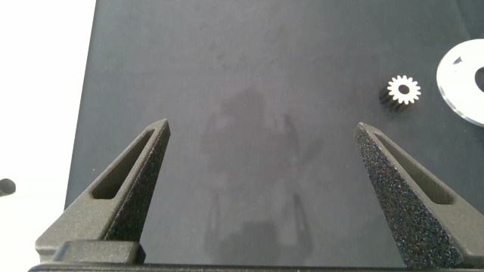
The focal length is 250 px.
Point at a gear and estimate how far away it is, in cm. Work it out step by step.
Location: (401, 94)
Edge pixels: (388, 83), (411, 103)
Size in the image = sqrt((411 - 388)^2 + (103 - 83)^2) = 30 px
Actual size ≈ 3.9 cm
Distance = focal length * actual size / size in the image = 250 * 3.9 / 30 = 32.5 cm
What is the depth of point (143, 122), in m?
0.360
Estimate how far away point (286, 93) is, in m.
0.363
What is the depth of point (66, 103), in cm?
37.6
